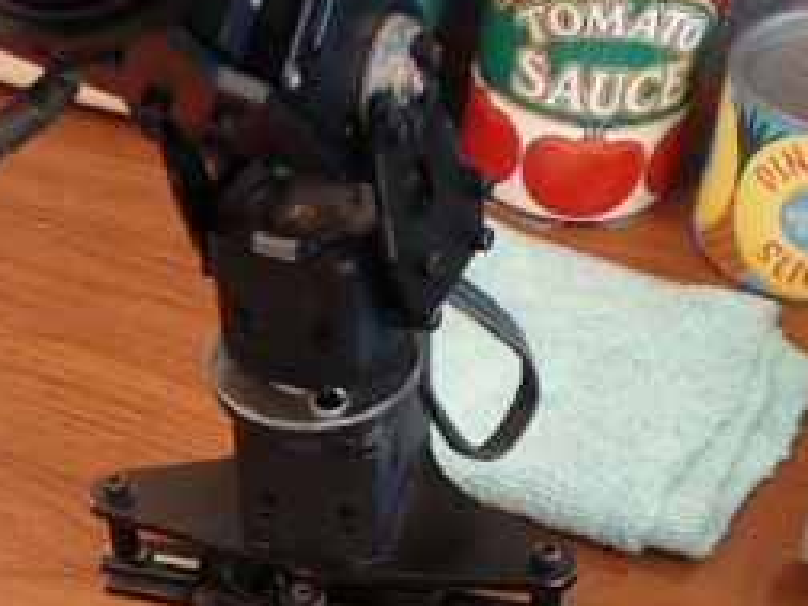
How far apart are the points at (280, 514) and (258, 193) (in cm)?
6.8
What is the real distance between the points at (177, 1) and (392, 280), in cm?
8.5
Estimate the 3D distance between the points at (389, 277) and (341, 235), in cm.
1.1
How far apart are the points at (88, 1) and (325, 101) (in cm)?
5.7
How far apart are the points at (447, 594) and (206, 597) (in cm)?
5.0
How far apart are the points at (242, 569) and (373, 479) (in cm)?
4.8
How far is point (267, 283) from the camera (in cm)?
34.4
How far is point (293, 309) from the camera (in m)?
0.345
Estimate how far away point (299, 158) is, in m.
0.308
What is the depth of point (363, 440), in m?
0.363
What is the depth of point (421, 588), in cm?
39.8
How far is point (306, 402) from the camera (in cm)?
35.6
